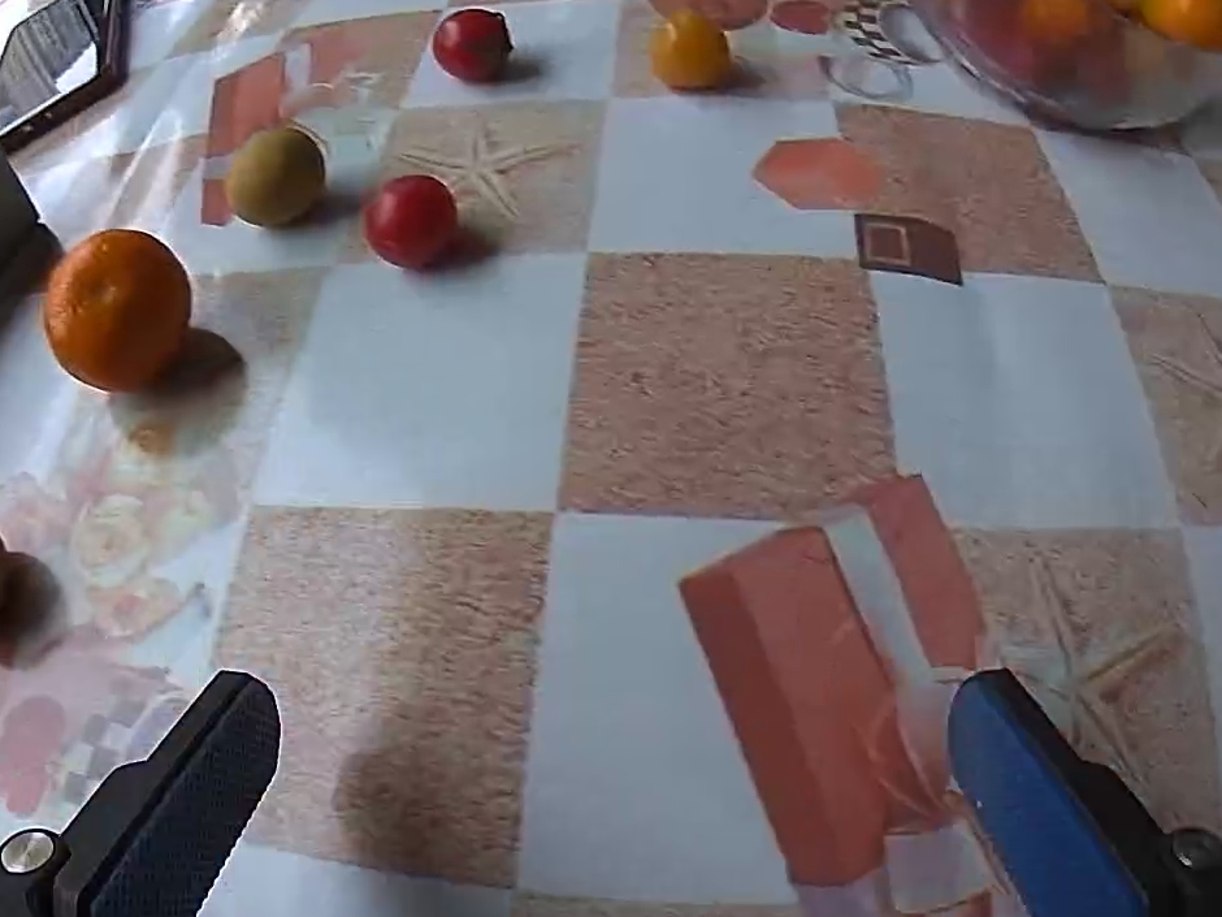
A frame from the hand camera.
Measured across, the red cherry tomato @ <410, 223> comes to 0.021 meters.
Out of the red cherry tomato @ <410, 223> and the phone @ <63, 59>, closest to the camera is the red cherry tomato.
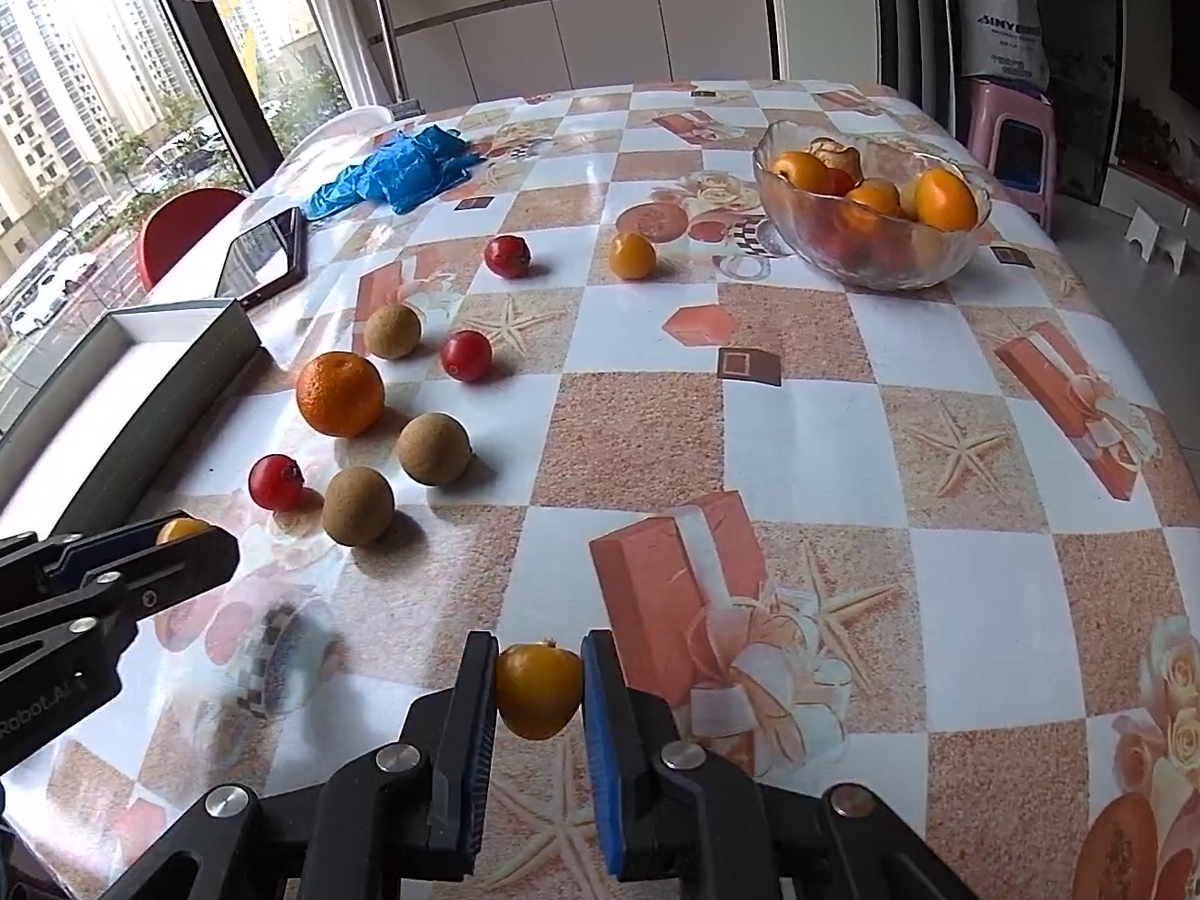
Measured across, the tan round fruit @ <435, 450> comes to 0.025 meters.
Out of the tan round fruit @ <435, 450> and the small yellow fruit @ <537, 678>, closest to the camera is the small yellow fruit.
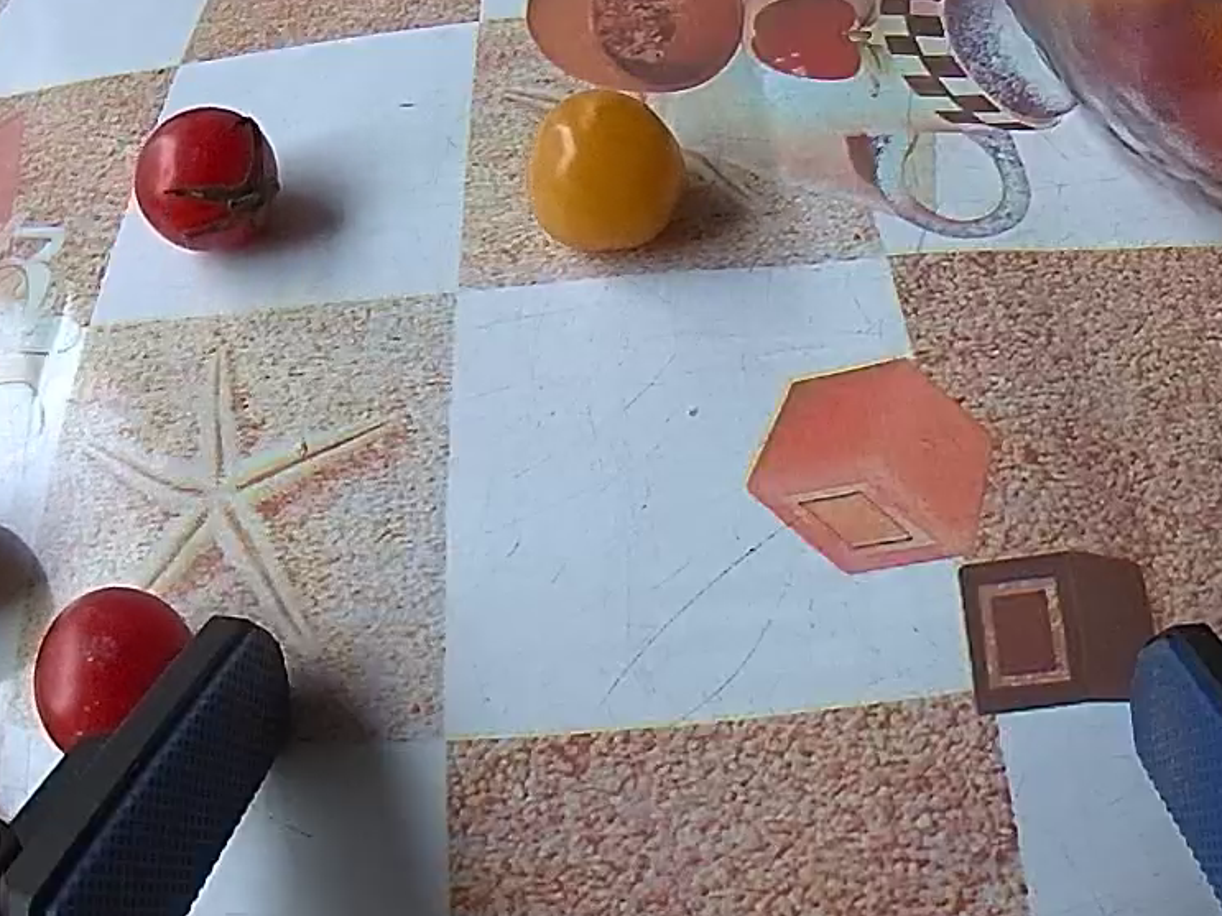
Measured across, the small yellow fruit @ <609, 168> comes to 0.022 meters.
